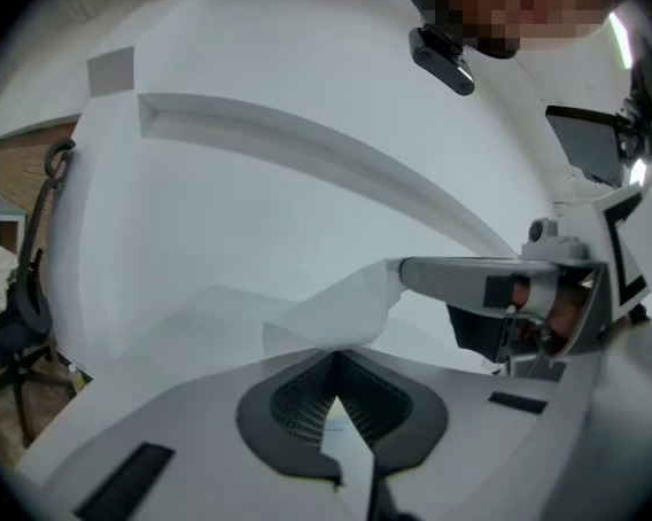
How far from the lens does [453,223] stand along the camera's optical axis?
0.981m

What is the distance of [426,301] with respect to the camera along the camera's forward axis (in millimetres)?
988

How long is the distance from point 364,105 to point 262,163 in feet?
1.724

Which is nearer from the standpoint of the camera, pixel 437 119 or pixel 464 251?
pixel 437 119

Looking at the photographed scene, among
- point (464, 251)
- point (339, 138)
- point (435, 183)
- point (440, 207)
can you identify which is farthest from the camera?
point (464, 251)

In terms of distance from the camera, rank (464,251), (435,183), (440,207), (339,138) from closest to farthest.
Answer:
(339,138) → (435,183) → (440,207) → (464,251)

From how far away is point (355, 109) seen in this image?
599 mm

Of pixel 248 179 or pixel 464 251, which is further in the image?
pixel 464 251

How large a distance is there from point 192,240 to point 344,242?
2.283ft

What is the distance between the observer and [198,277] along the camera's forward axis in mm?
677

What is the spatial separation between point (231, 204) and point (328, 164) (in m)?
0.477

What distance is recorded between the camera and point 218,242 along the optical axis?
2.250 ft

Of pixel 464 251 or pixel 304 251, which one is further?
pixel 464 251

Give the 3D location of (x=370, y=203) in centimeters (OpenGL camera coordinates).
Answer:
(22.0, 28.7, -82.9)

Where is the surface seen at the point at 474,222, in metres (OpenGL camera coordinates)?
(0.987, 0.261, -0.920)

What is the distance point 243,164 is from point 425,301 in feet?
4.082

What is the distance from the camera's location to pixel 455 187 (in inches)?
30.28

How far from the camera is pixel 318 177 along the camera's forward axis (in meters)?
0.756

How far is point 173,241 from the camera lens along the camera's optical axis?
0.632 m

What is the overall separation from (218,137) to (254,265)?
617 millimetres

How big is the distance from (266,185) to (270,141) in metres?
0.211

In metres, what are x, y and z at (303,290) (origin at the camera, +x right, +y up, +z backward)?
(-0.105, -0.143, -0.800)

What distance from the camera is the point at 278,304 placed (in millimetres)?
703
